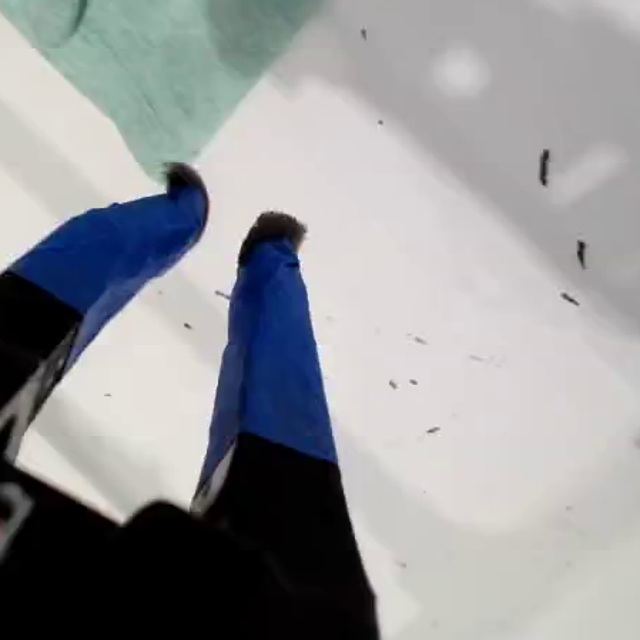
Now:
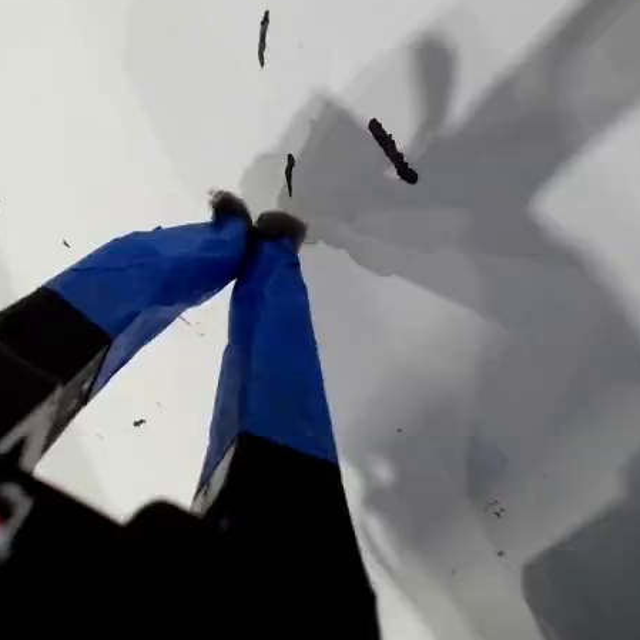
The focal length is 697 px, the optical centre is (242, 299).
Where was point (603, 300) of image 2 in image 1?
out of view
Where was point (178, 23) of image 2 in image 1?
[491, 126]
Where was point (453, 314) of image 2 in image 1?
out of view
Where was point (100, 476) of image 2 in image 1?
[405, 471]
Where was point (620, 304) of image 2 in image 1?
out of view
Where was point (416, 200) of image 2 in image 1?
out of view
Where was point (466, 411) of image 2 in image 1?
out of view
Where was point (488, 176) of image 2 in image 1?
out of view
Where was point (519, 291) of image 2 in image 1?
out of view
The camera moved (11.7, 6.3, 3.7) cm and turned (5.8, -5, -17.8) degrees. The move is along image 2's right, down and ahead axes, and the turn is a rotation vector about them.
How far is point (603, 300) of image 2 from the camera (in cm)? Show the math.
Same point in image 1: out of view, so can't triangulate
Depth ~ 12.4 cm
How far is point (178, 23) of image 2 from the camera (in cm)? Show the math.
Same point in image 1: (491, 126)
Lens distortion: small
With the camera's turn undone = (491, 126) rotated by (-5.8, 5, 17.8) degrees = (589, 288)
Parallax in x = 589 - 178 = 411 px
Pixels from centre = 589 - 242 = 347 px
Depth = (focal length * move right - pixels from centre * move ahead) / parallax = (697 * 11.7 - 347 * 3.7) / 411 = (8154.9 - 1283.9) / 411 = 6871 / 411 = 16.7 cm
